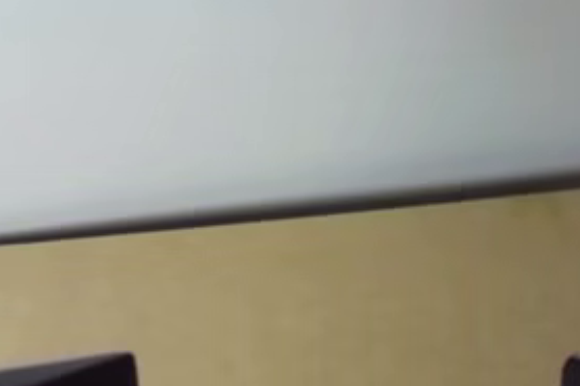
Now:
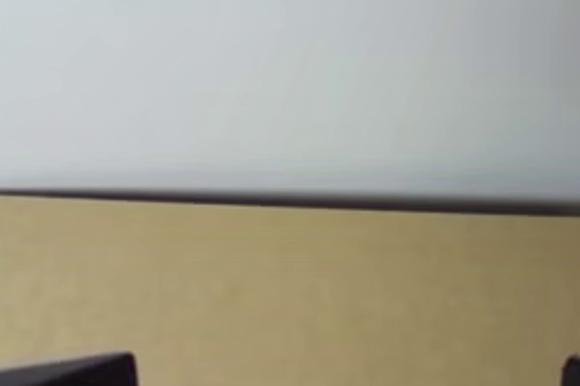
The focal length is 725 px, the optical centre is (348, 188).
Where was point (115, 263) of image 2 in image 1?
[20, 311]
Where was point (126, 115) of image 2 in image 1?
[5, 158]
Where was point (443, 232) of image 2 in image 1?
[356, 236]
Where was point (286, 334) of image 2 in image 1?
[197, 366]
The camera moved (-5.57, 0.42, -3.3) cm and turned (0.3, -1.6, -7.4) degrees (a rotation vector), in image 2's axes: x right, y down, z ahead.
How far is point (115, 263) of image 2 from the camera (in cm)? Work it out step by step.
Same point in image 1: (20, 311)
Lens distortion: too large to triangulate
Depth by eye ~ 48.7 cm
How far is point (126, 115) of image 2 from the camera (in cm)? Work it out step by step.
Same point in image 1: (5, 158)
Lens distortion: too large to triangulate
Depth by eye ~ 46.6 cm
